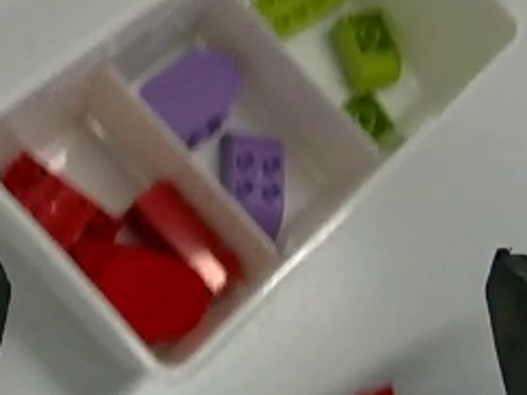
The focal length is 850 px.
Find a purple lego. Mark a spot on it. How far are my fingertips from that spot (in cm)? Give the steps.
Where the fingertips would meet: at (243, 273), depth ≈ 14.9 cm
Purple lego: at (191, 91), depth ≈ 45.8 cm
Ahead = object depth − fingertip depth = 45.8 − 14.9 = 30.9 cm
Right of the fingertips ≈ -4.3 cm
Down from the fingertips ≈ -5.9 cm
Straight-line distance = √(ahead² + right² + down²) = √(30.9² + (-4.3)² + (-5.9)²) = 31.8 cm
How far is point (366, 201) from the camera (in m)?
0.52
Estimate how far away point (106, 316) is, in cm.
34.5
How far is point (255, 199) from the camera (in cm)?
46.6
